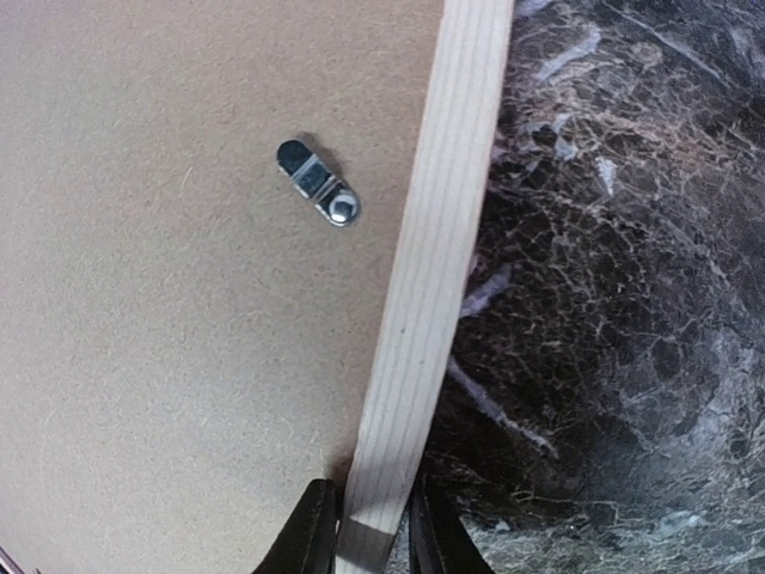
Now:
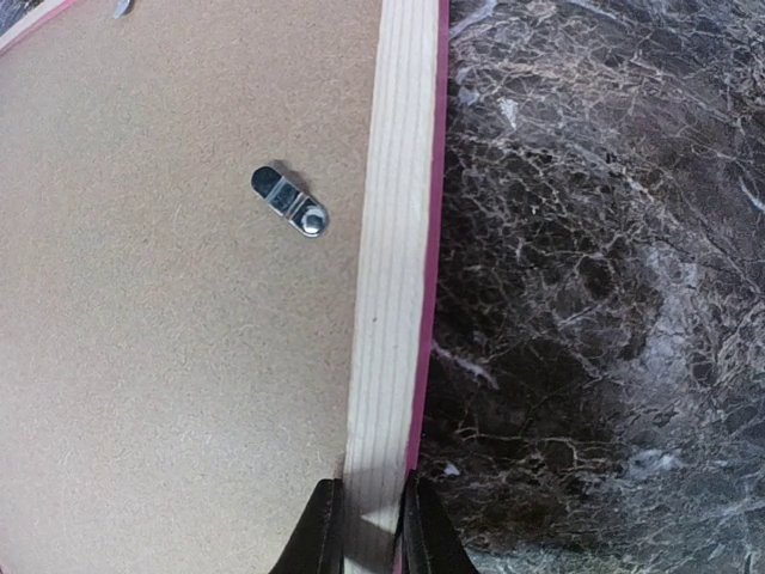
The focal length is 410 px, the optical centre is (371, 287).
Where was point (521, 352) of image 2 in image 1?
[586, 426]
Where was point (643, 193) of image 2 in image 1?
[721, 278]
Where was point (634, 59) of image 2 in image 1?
[732, 128]
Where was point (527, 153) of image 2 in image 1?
[621, 225]
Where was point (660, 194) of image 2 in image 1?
[736, 280]
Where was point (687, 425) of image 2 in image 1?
[716, 490]
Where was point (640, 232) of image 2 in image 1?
[711, 317]
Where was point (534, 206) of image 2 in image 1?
[621, 284]
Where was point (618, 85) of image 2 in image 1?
[715, 157]
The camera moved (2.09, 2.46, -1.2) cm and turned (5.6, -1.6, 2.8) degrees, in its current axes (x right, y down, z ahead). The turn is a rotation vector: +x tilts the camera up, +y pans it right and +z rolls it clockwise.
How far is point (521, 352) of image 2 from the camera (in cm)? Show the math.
In image 1: (586, 426)
Lens distortion: too large to triangulate
Depth by eye: about 9.6 cm
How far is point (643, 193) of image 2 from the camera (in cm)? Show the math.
In image 1: (721, 278)
Lens distortion: too large to triangulate
Depth by eye: about 8.6 cm
